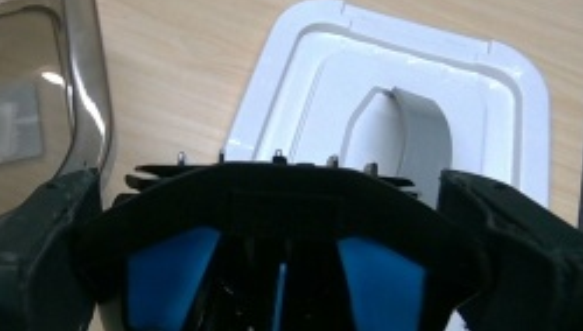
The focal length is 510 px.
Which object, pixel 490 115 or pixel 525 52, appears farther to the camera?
pixel 525 52

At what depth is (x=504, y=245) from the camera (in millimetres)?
78

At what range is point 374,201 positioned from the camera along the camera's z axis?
7.3cm

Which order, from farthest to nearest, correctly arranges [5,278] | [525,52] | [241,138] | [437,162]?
[525,52] > [241,138] > [437,162] > [5,278]

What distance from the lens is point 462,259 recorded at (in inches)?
3.03

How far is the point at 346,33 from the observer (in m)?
0.318

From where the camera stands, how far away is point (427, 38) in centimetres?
32.5

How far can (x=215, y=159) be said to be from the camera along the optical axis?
27.7 cm

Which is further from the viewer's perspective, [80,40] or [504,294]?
[80,40]

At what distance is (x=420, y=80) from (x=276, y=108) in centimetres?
9.0

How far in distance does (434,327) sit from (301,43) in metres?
0.250

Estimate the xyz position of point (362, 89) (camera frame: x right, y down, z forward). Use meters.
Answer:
(0.040, -0.044, 0.304)

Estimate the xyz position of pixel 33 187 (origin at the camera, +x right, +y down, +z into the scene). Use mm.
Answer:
(-137, 12, 255)

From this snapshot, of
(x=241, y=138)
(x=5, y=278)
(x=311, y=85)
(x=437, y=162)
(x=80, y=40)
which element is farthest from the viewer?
(x=311, y=85)

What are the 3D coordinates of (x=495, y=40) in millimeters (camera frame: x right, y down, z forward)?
(127, -79, 340)

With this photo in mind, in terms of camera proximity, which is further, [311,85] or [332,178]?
[311,85]

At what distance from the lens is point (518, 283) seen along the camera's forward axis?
0.076 m

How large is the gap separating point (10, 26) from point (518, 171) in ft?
1.017

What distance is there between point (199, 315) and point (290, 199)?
2.7 cm

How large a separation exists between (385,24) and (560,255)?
0.274m

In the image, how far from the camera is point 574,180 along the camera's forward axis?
11.99 inches

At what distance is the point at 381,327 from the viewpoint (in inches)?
3.23

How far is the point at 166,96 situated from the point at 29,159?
0.277ft
